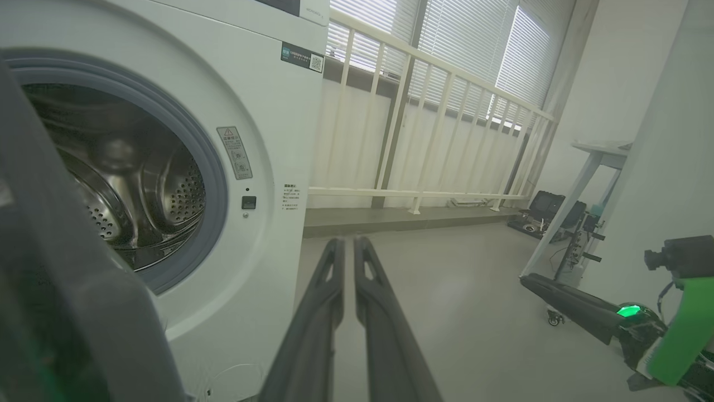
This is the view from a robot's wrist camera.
- What is the depth value of pixel 459,362? (Unit: feet)
- It's 2.5 ft away.
- Which would the camera see as farther away: pixel 469,269 or pixel 531,133?
- Pixel 531,133 is further.
- In terms of distance to the camera, which is greater: pixel 184,105 or pixel 523,185?
- Looks like pixel 523,185.
- Along the camera's depth axis, how much farther is pixel 448,228 than pixel 538,325? (Unit: feet)
- Depth difference is 2.5 ft.
- Measure the straight-line distance from pixel 523,185 to pixel 448,228. (Unit: feet)
- They're about 2.8 ft apart.
